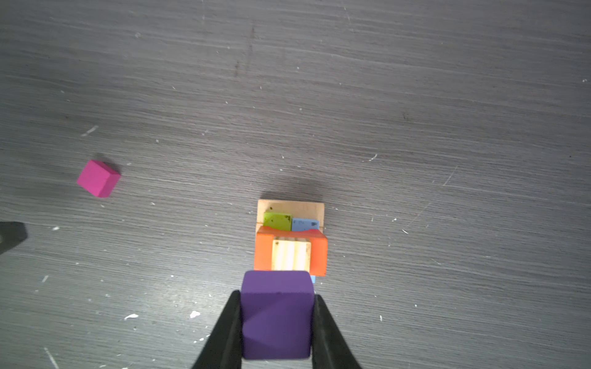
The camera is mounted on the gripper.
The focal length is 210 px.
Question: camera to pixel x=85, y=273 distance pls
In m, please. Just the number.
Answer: 0.247

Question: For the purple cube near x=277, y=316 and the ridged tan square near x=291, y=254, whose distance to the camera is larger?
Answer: ridged tan square

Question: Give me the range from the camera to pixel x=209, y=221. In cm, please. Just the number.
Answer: 24.4

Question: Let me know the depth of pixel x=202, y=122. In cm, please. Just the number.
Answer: 24.6

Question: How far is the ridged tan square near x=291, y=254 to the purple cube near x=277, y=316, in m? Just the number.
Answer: 0.077

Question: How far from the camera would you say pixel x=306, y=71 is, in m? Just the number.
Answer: 0.243

